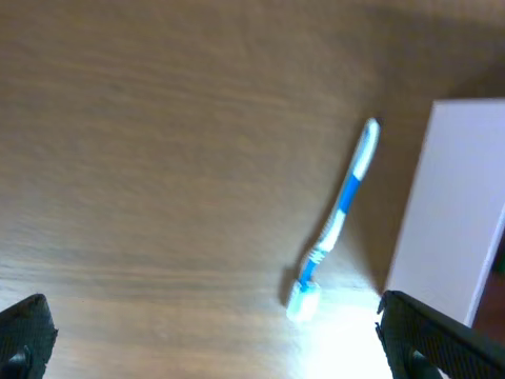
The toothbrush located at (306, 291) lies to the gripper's right.
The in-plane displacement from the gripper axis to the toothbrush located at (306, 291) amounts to 3.1 in right and 5.8 in down.
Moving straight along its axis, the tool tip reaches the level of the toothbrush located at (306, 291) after 6.6 in.
